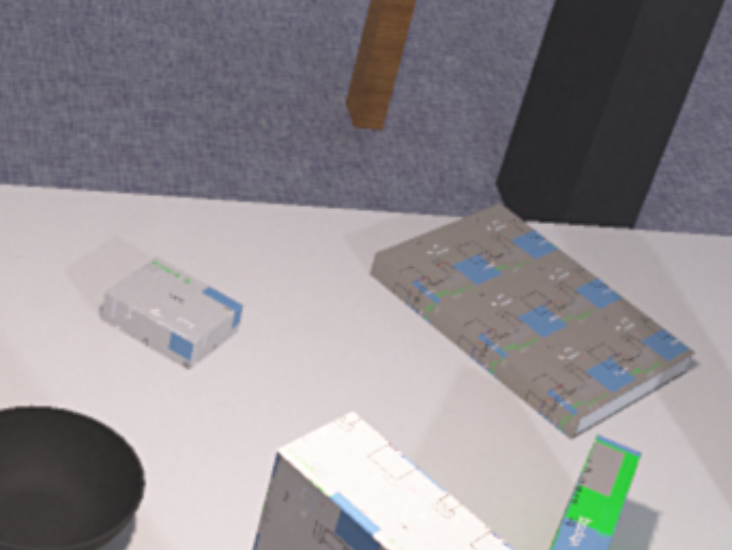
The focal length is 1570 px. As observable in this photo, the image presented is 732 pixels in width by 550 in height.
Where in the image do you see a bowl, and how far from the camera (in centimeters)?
[39,484], 111.1 centimeters

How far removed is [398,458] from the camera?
2.679ft

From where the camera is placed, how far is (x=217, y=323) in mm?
1253

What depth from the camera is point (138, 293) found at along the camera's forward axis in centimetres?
126.1

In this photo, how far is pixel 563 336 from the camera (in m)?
1.348

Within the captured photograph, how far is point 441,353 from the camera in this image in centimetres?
133.1

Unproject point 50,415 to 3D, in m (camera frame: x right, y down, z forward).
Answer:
(-0.219, 0.098, 1.113)

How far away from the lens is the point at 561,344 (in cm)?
133.7

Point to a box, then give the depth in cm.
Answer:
(172,312), 125.1 cm

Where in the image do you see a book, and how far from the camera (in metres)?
[533, 319], 1.358 metres

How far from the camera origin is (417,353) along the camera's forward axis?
4.345 feet

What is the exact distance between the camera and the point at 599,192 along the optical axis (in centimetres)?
248.7
